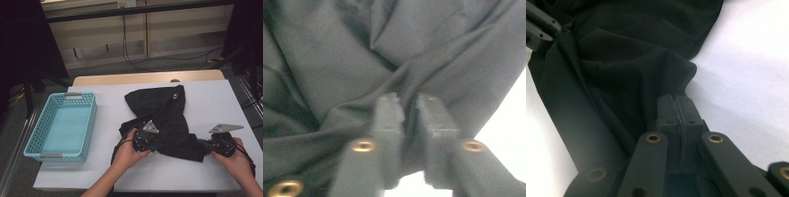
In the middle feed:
| range the cloth located at (297,68) to the spot at (321,113) | 27 millimeters |
| distance from the spot at (323,114) to the spot at (525,126) | 114 millimeters |
| estimated depth of the spot at (323,114) | 101 millimeters |
| estimated depth of the spot at (321,113) | 102 millimeters |
| the cloth located at (297,68) depth | 109 millimeters |
